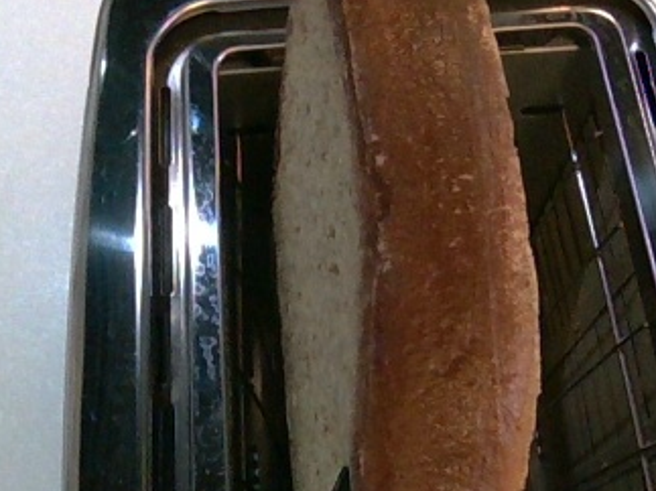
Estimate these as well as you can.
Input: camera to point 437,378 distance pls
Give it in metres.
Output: Approximately 0.076 m.
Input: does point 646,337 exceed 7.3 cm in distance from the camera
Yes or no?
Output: Yes.
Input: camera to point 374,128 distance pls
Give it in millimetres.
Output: Approximately 85 mm.
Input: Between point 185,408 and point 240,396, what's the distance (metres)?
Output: Approximately 0.011 m.
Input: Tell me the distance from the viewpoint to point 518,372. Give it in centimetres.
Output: Approximately 7.9 cm.
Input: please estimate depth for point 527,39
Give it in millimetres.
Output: Approximately 198 mm.
